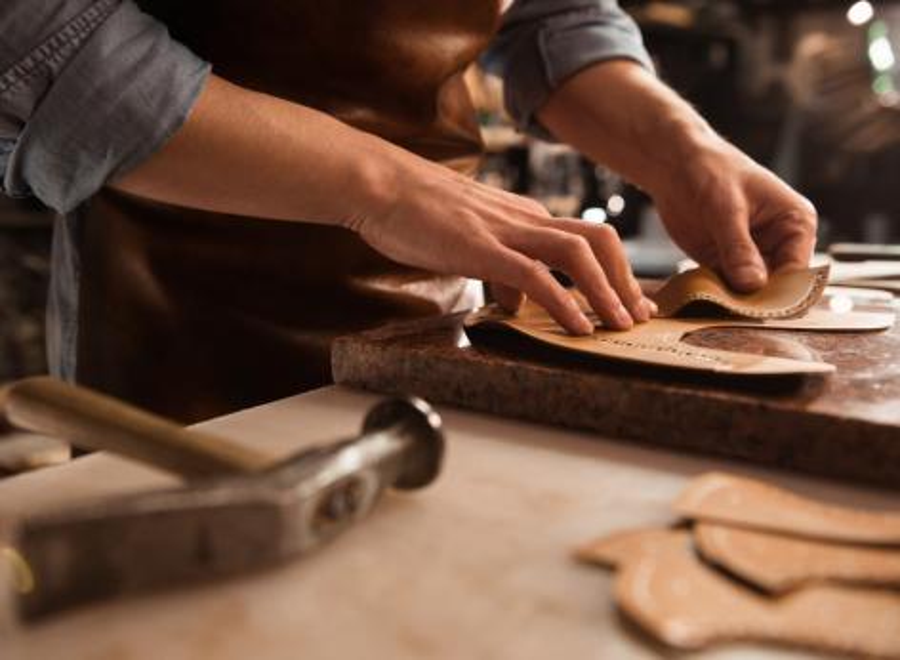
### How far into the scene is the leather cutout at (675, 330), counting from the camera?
Maybe 84.3 cm.

